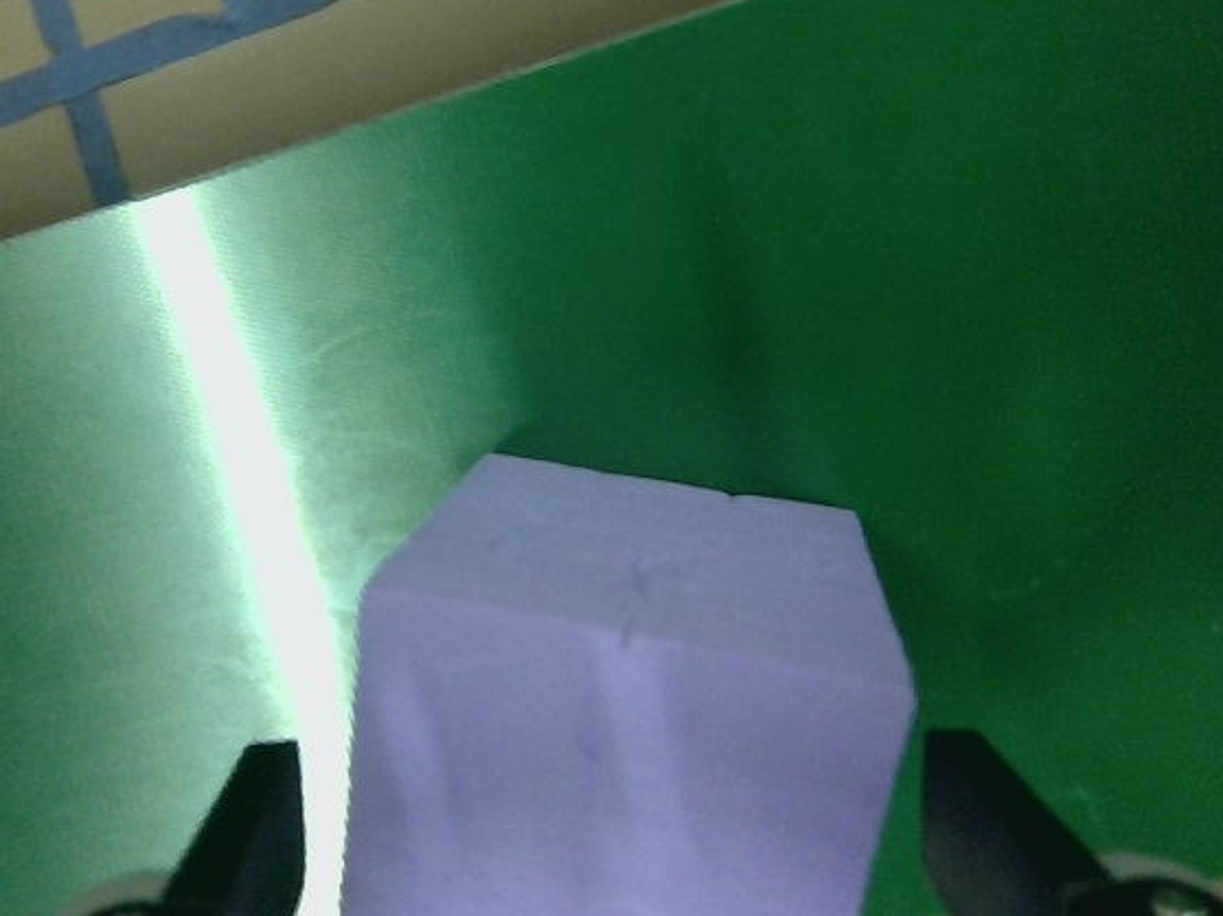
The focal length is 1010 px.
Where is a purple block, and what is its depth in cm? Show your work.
Location: (636, 702)
Edge pixels: (359, 682), (910, 713)
Size in pixels = √((910 - 359)² + (713 - 682)²) = 552 px
True size ≈ 6.6 cm
Depth = focal length × true size / size in pixels = 1010 × 6.6 / 552 = 12.1 cm
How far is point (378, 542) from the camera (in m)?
0.174
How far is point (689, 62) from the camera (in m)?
0.148
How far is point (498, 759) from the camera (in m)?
0.126
